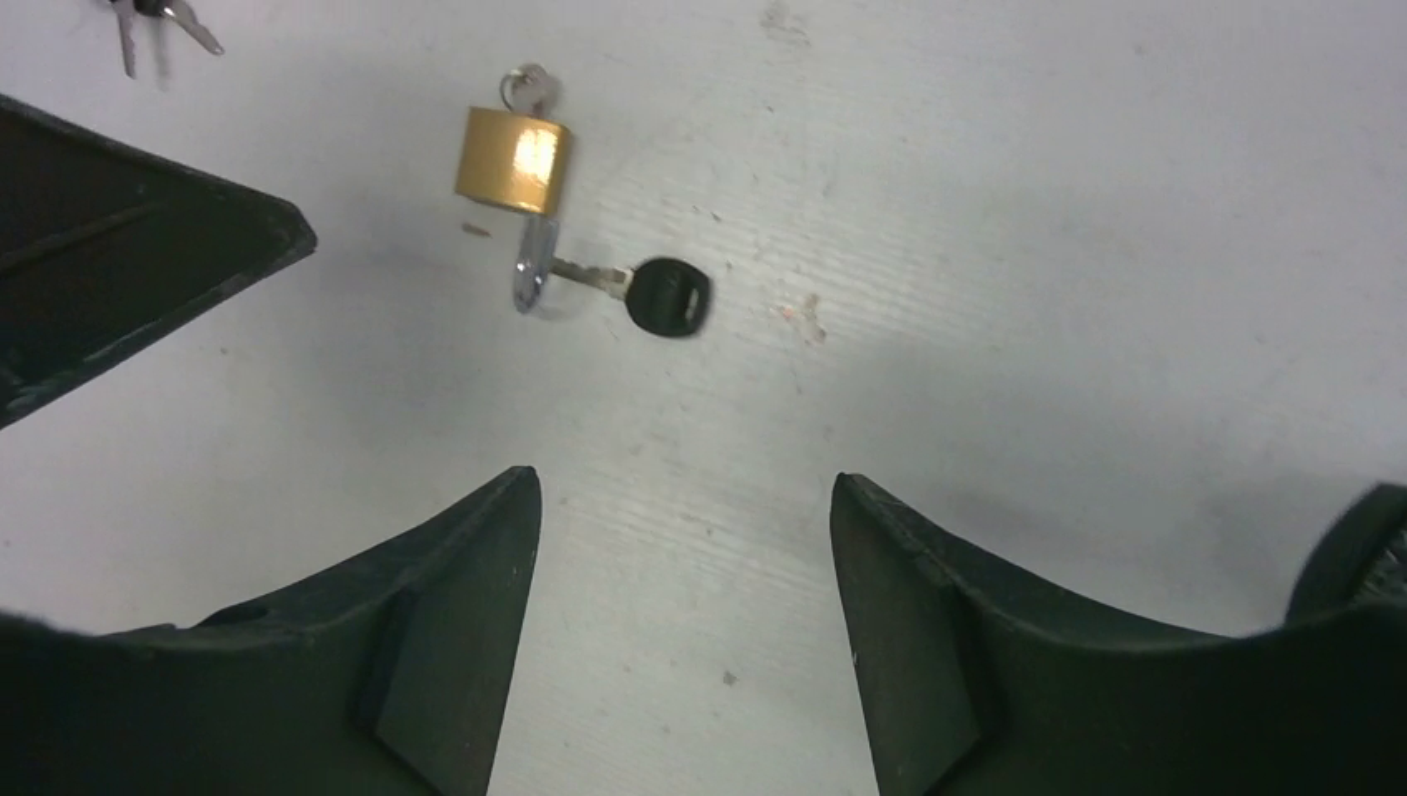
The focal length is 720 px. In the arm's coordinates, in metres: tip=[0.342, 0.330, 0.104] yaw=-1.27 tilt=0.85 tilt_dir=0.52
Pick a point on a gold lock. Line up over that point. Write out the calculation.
Gold lock: pixel (515, 145)
Where the gripper would land: (755, 437)
Offset right in the image ≈ -0.081 m
Offset up in the image ≈ 0.099 m
Image right, in the arm's axes = (cos(yaw), sin(yaw)) = (cos(-1.27), sin(-1.27)) = (0.296, -0.955)
Image up, in the arm's axes = (-sin(yaw), cos(yaw)) = (0.955, 0.296)
Move = offset right · image right + offset up · image up = -0.081 · (0.296, -0.955) + 0.099 · (0.955, 0.296) = (0.071, 0.107) m
Target = tip + move = (0.342, 0.330) + (0.071, 0.107) = (0.413, 0.437) m
Distance to move = √(0.071² + 0.107²) = 0.128 m
Lined up already (within 0.02 m)? 0.128 ≥ 0.02, so no
